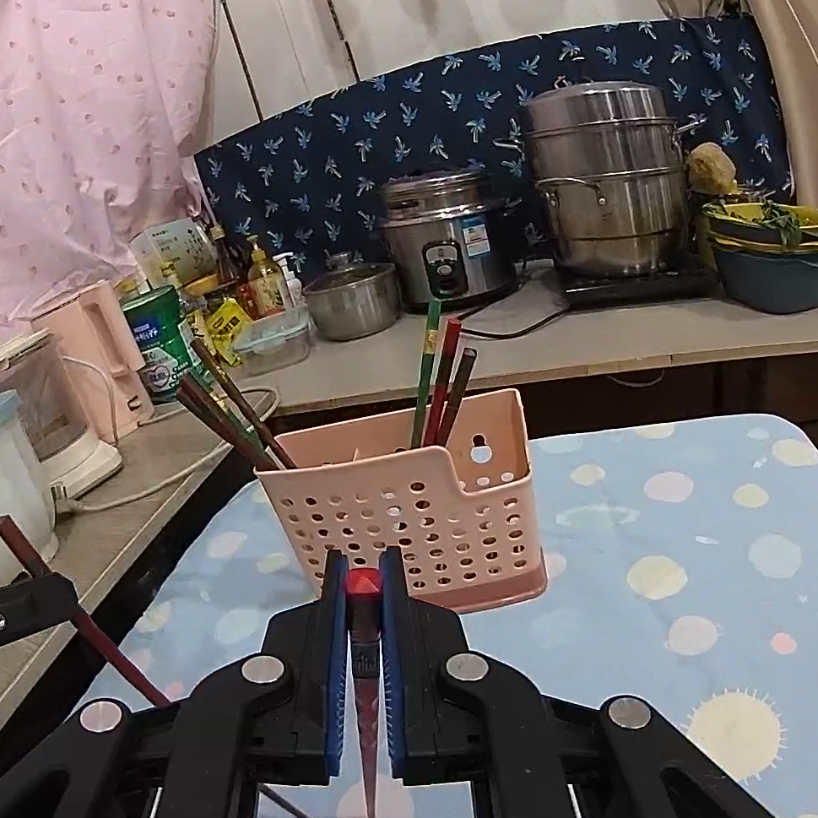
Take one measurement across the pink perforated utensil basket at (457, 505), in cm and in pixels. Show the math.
True size ≈ 17.9 cm
Opposite edges: (290, 540), (532, 491)
Apparent size = √((532 − 290)² + (540 − 491)²) = 247 px
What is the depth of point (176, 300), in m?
0.92
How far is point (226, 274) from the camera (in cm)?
117.8
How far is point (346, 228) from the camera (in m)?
1.25
